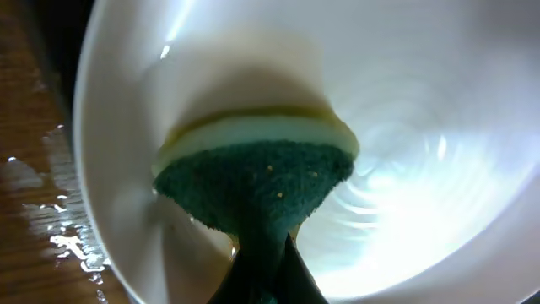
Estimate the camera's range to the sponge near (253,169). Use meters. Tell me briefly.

Close to 0.076 m.

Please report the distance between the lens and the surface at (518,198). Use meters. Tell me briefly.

I'd say 0.124 m.

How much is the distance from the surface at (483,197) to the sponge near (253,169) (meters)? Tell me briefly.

It's about 0.110 m.

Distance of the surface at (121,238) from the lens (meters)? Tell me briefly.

Its depth is about 0.090 m.

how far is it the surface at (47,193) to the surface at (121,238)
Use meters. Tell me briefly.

I get 0.030 m.

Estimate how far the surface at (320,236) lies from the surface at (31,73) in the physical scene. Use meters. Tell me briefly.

Roughly 0.110 m in a straight line.

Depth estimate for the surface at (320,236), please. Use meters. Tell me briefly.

0.112 m from the camera.

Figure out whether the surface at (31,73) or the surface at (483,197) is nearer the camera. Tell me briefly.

The surface at (31,73) sits closer.

